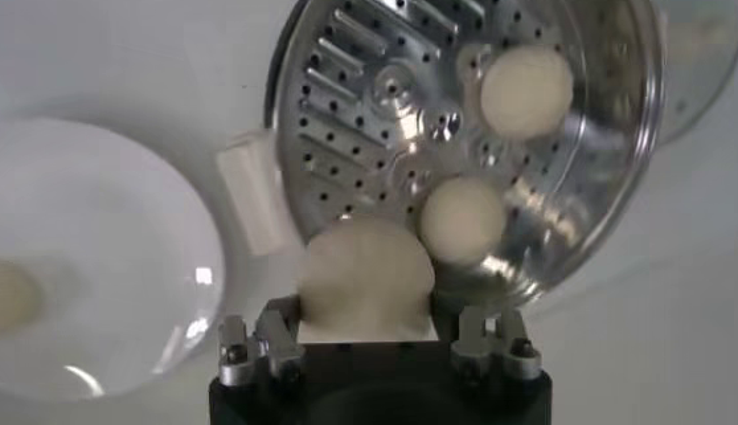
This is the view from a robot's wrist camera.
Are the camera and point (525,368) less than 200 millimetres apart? Yes.
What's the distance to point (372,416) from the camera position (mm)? 129
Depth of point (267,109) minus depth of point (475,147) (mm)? -82
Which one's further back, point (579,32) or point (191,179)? point (191,179)
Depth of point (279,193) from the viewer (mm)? 285
